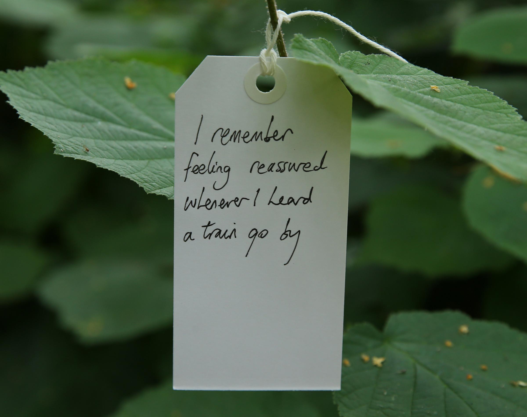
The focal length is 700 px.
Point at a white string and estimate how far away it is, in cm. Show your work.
Position in the image: (287, 19)
Opposite edges: (265, 39), (405, 59)
Apparent size = √((405 − 265)² + (59 − 39)²) = 141 px
Actual size ≈ 5.0 cm
Distance = focal length × actual size ÷ apparent size = 700 × 5.0 ÷ 141 = 24.8 cm
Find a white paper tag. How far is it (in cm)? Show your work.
Position in the image: (260, 227)
Opposite edges: (257, 59), (257, 388)
Apparent size = 388 − 59 = 329 px
Actual size ≈ 12.0 cm
Distance = focal length × actual size ÷ apparent size = 700 × 12.0 ÷ 329 = 25.5 cm
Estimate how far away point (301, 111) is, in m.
0.246
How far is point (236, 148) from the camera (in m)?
0.248
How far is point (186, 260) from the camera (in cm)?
25.4
